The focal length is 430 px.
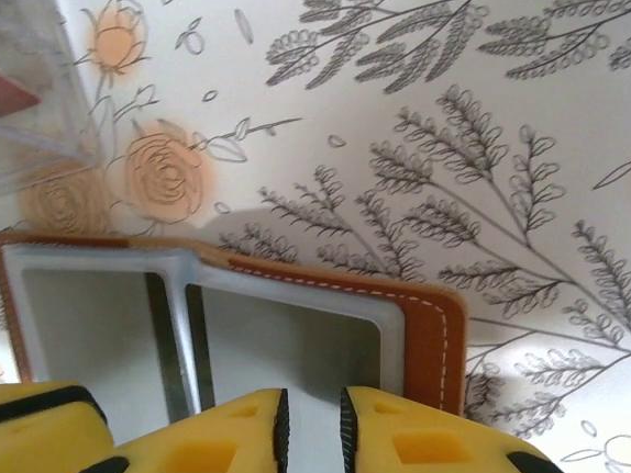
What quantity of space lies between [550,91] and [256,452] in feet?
0.29

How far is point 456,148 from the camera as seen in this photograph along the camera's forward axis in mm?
97

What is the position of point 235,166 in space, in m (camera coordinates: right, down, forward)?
(-0.021, -0.019, 0.115)

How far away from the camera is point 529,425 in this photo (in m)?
0.11

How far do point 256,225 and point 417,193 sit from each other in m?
0.04

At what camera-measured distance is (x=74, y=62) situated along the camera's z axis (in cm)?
12.1

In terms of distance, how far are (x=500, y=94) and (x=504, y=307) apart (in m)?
0.05

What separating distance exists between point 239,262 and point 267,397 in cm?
3.9

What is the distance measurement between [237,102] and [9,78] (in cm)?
6.5

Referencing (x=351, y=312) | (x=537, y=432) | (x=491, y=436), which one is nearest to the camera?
(x=491, y=436)

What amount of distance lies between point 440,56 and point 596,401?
0.09 meters

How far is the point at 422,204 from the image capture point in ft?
0.34

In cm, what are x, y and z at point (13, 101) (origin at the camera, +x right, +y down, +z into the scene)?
(-8.8, -3.9, 12.3)

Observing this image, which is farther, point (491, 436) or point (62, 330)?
point (62, 330)

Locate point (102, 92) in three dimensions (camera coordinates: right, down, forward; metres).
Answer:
(-0.061, -0.041, 0.122)

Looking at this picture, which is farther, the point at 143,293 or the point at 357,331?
the point at 143,293

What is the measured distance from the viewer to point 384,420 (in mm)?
72

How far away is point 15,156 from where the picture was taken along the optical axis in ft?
0.45

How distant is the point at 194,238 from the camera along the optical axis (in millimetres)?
126

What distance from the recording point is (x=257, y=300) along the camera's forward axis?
98 mm

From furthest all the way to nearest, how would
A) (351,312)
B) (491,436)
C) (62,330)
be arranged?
(62,330) > (351,312) > (491,436)

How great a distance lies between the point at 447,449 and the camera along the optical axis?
0.225 ft

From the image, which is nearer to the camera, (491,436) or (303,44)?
(491,436)
